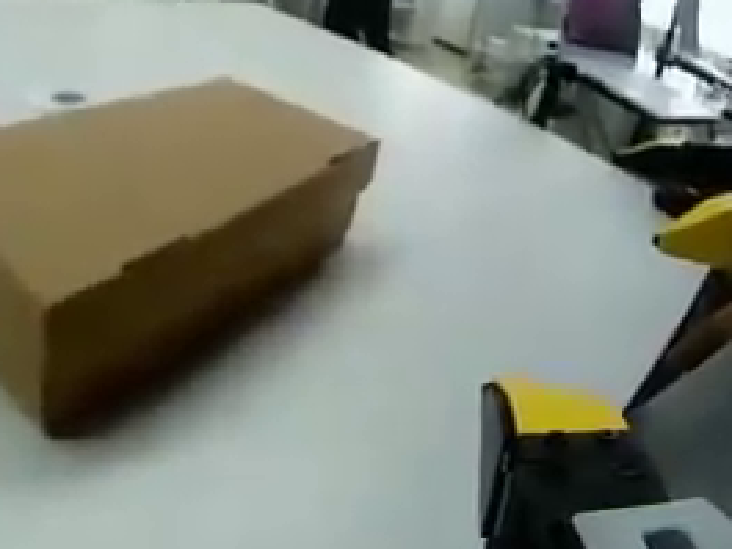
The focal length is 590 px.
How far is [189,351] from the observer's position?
32.9 centimetres

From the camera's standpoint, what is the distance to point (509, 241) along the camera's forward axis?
1.856ft

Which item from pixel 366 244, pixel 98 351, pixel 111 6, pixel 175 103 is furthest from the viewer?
pixel 111 6

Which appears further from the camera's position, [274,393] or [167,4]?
[167,4]

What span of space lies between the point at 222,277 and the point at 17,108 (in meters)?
0.386

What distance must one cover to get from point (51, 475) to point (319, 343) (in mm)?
186

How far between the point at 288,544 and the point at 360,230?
30.6 cm

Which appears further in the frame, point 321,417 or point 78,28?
point 78,28

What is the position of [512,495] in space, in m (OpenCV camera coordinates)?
(0.026, 0.037, 0.091)

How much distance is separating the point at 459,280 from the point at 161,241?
11.27 inches

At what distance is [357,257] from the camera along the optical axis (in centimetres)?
46.8

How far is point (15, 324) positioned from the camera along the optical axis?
0.216 meters

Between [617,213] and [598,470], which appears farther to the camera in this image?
[617,213]

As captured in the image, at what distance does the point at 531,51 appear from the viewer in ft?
8.122

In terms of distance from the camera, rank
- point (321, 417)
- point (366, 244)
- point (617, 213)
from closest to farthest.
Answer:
1. point (321, 417)
2. point (366, 244)
3. point (617, 213)

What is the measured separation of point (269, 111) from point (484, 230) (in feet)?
0.822

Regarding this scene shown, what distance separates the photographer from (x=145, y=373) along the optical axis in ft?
0.975

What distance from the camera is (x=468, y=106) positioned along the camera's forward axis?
94.3 centimetres

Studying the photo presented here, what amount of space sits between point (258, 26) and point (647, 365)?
0.977 metres

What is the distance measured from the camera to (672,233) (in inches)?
8.94

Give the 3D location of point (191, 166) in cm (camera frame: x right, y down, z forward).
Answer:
(-10.1, -6.2, 32.4)

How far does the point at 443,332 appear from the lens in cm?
41.7

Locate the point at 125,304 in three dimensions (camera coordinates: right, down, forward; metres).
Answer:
(-0.105, 0.016, 0.244)
